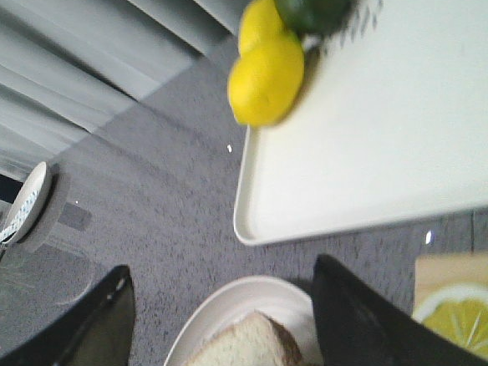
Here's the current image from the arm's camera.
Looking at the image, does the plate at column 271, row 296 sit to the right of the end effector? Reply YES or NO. YES
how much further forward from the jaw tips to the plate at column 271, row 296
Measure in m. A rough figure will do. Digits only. 0.14
